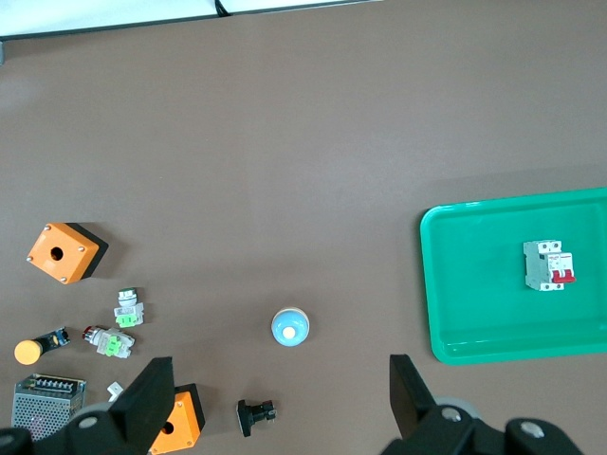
Measure the straight-line distance from the surface at (x=485, y=176) to the surface at (x=5, y=297). [centimetres]
Answer:
87.0
Camera-to-surface at (x=5, y=297) range? [centimetres]
Answer:
65.6
Distance between the surface at (x=572, y=82) and the surface at (x=486, y=159) please
[centimetres]
Answer:
18.7
Camera distance of the surface at (x=92, y=319)? [centimetres]
Answer:
65.1
What's the distance to the surface at (x=572, y=82) from the camera position? [centimetres]
Answer:
60.0
i need the depth for the surface at (x=486, y=159)
[centimetres]
Answer:
61.1
So is the surface at (x=485, y=176) further from the camera than 100 cm, would you say? (yes/no)
Answer:
No
Tell me the distance from the camera to the surface at (x=423, y=200). [centimetres]
Answer:
61.8
